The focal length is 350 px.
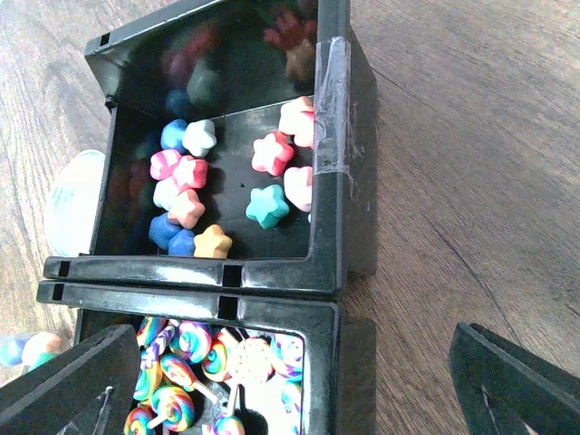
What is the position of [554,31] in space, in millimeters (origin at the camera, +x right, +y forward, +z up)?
(116, 152, 81)

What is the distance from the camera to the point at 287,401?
0.159 metres

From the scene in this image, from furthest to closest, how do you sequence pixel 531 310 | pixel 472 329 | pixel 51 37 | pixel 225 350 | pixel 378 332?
pixel 51 37
pixel 225 350
pixel 378 332
pixel 531 310
pixel 472 329

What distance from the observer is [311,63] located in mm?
177

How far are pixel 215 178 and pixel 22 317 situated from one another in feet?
0.734

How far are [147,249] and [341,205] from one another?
167 mm

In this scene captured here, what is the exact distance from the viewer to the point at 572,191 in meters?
0.138

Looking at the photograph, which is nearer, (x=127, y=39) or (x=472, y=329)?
(x=472, y=329)

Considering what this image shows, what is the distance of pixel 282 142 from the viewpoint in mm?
188

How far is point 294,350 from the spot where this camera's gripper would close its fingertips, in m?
0.069

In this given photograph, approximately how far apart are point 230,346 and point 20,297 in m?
0.236

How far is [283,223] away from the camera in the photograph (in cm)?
19.2

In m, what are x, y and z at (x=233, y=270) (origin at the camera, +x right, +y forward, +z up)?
(-0.017, 0.110, -0.016)

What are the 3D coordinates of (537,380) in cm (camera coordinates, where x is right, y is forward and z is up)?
(4.5, 6.2, -2.9)

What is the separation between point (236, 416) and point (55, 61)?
1.264 ft

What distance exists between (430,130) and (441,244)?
5.5 cm

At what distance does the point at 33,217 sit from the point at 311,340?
333mm

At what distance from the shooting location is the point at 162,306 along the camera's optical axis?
0.386ft

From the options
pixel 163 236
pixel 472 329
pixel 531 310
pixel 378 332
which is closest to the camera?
pixel 472 329

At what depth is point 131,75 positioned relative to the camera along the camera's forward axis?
7.69 inches

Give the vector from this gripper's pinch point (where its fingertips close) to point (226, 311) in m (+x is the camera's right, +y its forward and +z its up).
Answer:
(-0.020, 0.012, 0.006)

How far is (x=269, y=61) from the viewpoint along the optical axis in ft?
0.588

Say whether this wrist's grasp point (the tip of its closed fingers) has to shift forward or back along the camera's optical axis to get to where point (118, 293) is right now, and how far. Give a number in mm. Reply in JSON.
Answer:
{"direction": "forward", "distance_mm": 34}

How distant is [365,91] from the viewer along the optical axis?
0.156 m

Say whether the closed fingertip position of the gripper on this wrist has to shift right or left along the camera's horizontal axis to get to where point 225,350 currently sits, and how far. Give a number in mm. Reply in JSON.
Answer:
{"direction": "left", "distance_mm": 35}

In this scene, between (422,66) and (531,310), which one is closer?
(531,310)

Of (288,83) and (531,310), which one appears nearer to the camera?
(531,310)
